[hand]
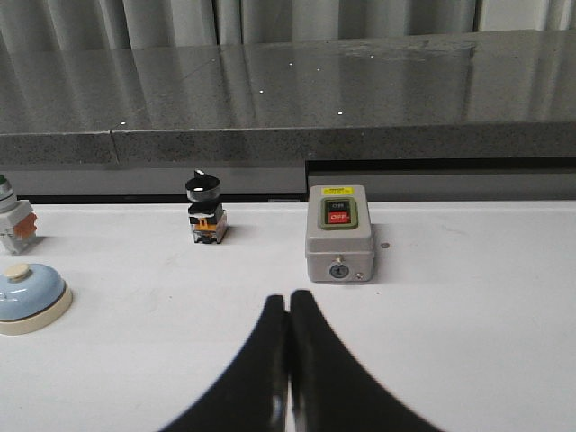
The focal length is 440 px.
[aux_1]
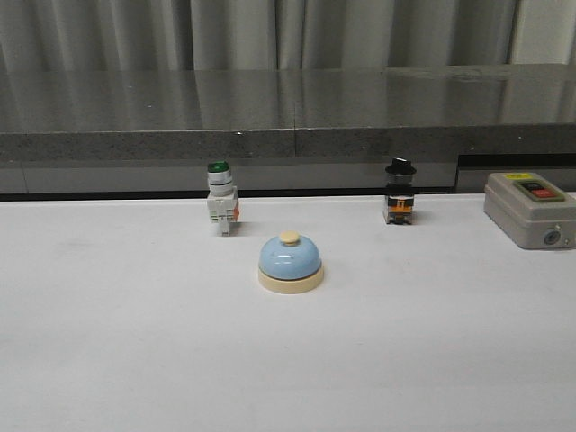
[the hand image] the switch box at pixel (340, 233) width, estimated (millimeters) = 57
